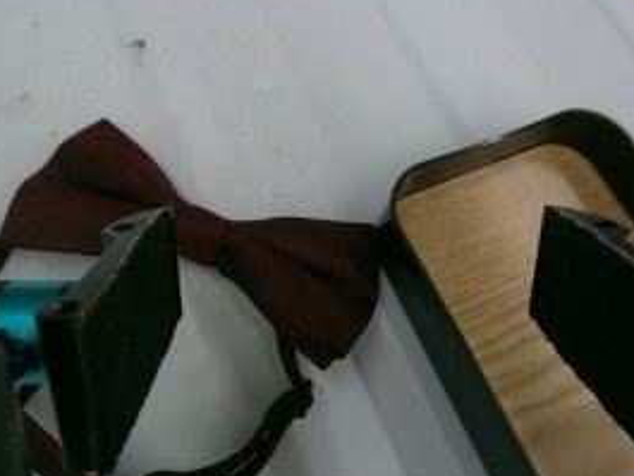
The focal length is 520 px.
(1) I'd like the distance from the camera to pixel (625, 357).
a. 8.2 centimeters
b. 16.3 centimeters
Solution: a
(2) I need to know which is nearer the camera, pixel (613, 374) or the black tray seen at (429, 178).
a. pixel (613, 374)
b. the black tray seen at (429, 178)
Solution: a
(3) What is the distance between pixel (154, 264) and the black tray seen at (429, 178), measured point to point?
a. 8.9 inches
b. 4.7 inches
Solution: b
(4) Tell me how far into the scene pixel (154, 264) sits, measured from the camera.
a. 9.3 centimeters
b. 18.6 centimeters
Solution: a
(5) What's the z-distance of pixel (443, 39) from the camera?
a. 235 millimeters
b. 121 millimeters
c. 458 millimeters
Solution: a
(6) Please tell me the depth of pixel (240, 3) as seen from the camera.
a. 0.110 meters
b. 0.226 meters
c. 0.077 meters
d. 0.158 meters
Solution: b
